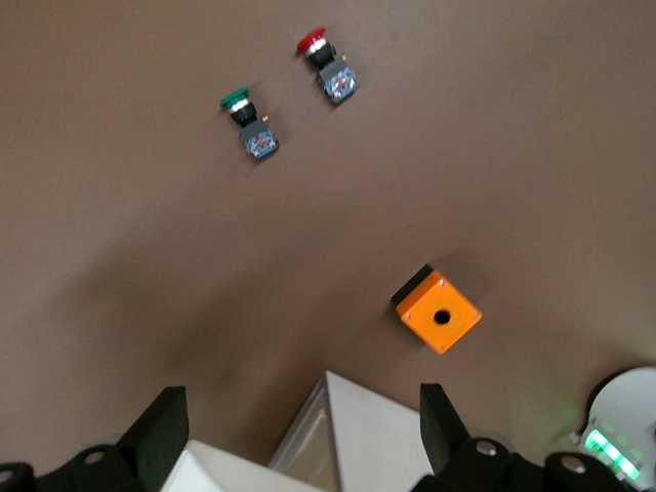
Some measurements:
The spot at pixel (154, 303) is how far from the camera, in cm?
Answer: about 53.4 cm
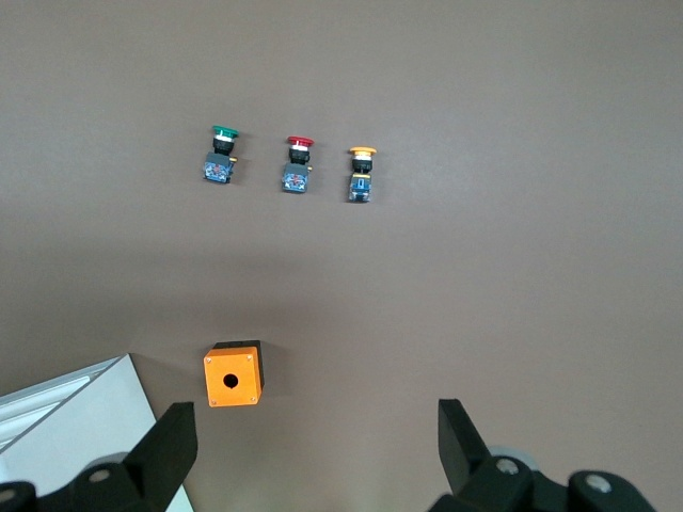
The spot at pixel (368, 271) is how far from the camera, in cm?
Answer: about 64.4 cm
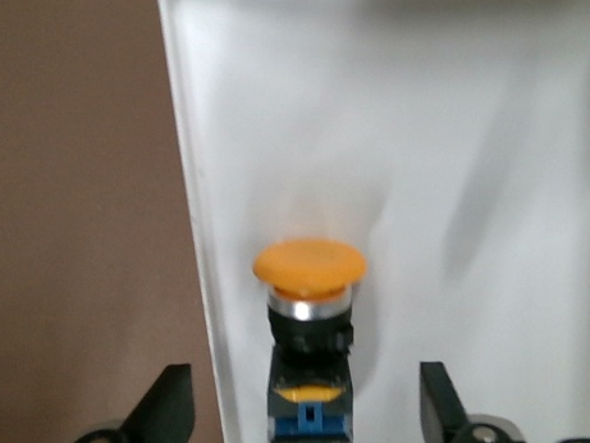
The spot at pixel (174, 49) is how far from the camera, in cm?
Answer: about 17.0 cm
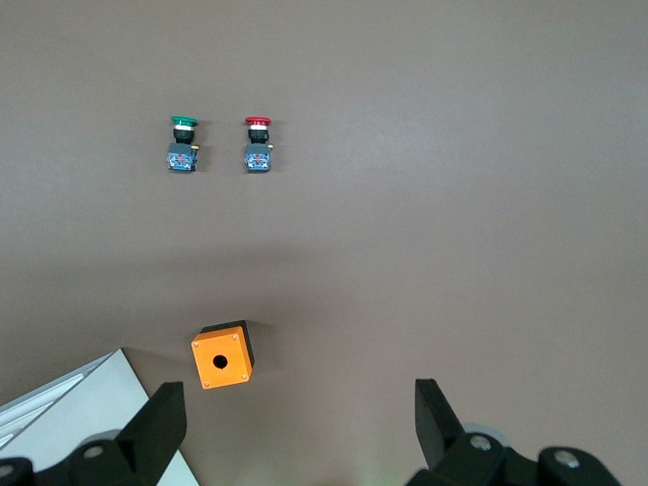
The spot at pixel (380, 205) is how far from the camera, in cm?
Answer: about 61.8 cm
